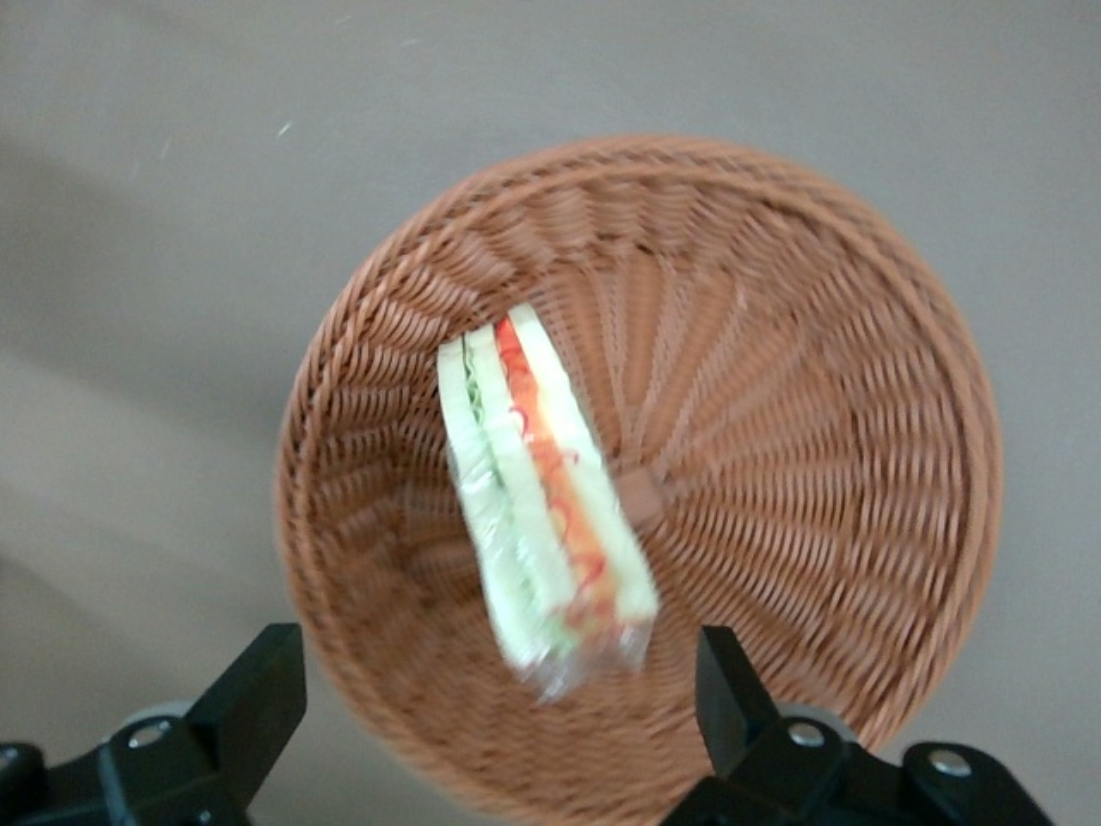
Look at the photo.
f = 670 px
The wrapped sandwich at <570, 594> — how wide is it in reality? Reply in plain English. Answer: Something like 5.0 cm.
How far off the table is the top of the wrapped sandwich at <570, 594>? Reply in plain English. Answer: Its top is 13.5 cm up.
